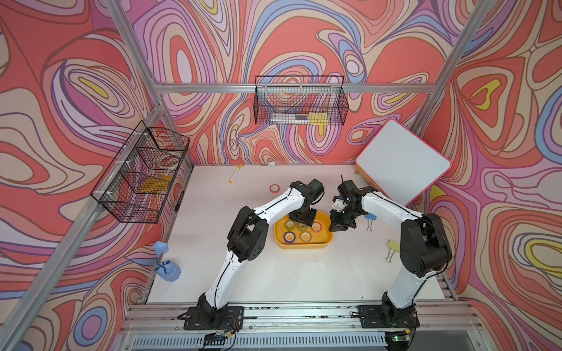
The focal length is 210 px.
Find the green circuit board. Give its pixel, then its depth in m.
(211, 338), 0.722 m
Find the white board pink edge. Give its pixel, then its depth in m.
(404, 168), 0.965 m
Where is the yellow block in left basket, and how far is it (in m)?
(159, 184), 0.726 m
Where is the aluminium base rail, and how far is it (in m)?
(265, 326), 0.736 m
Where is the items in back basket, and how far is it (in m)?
(282, 118), 0.833 m
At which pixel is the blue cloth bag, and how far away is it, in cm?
(168, 271), 77.7 cm
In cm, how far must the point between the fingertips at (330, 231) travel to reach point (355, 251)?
13.9
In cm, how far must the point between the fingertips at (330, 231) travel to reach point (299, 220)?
15.2
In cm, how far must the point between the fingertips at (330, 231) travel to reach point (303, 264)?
17.5
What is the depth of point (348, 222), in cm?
79.8
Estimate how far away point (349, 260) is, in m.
0.885
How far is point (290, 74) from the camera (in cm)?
89.5
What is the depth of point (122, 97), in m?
0.745
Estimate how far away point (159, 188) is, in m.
0.745
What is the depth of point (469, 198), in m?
0.767
